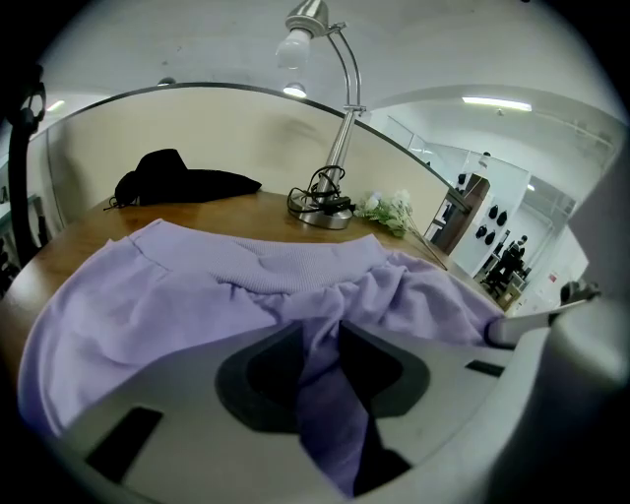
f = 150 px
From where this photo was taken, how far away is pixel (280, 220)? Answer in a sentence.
The range from the camera to pixel (280, 220) is 267 millimeters.
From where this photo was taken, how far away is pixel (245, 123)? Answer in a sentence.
The range from the camera to pixel (245, 123) is 274 millimeters.
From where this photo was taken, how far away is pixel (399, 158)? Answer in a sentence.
The range from the camera to pixel (399, 158) is 425 millimeters.
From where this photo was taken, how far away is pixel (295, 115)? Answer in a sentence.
The range from the camera to pixel (295, 115) is 295 millimeters.
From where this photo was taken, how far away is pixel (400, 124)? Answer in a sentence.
The range from the camera to pixel (400, 124) is 2484 millimeters.
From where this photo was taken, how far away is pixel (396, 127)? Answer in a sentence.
The range from the camera to pixel (396, 127) is 2526 millimeters.
